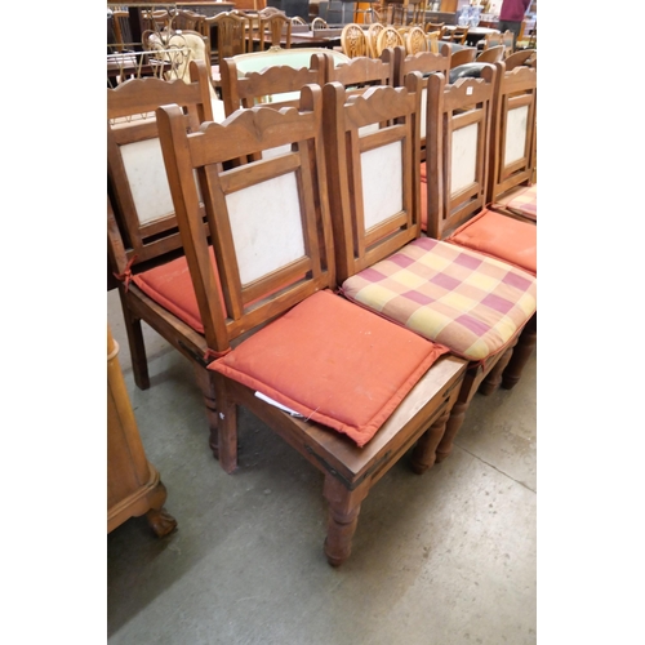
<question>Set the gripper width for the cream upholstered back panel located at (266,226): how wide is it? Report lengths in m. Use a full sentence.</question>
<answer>The width across the cream upholstered back panel located at (266,226) works out to 0.23 meters.</answer>
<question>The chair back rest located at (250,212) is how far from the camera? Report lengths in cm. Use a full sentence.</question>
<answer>The z-distance from the camera to the chair back rest located at (250,212) is 138 centimeters.</answer>
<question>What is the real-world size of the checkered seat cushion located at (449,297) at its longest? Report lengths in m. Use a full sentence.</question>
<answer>Taking its longest dimension, the checkered seat cushion located at (449,297) measures about 0.47 meters.</answer>
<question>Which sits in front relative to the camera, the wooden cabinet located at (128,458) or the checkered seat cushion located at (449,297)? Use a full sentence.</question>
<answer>Of the wooden cabinet located at (128,458) and the checkered seat cushion located at (449,297), nearest the camera position is the wooden cabinet.</answer>
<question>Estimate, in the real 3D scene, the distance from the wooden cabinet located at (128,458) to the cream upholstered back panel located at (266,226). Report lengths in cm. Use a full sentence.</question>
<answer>The Euclidean distance from the wooden cabinet located at (128,458) to the cream upholstered back panel located at (266,226) measures 59 centimeters.</answer>
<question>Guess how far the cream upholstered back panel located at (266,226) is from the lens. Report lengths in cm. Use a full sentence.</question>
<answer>Seen from the camera, the cream upholstered back panel located at (266,226) lies at a depth of 143 centimeters.</answer>
